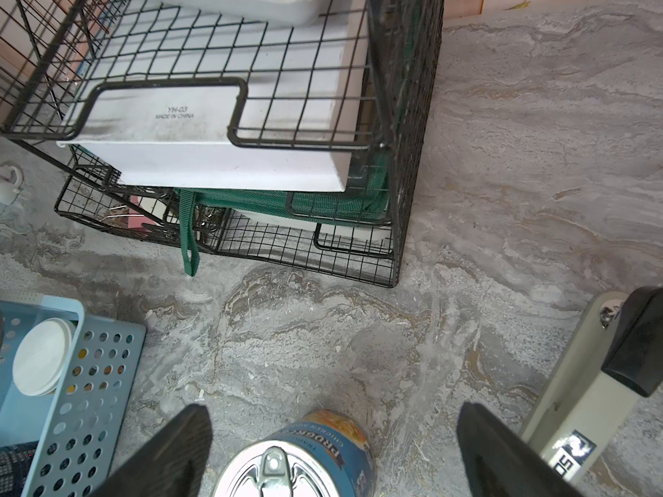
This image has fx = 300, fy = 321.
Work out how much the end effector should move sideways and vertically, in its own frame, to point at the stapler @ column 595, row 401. 16.5 cm to the right, then 7.7 cm down
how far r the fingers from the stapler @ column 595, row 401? about 19.4 cm
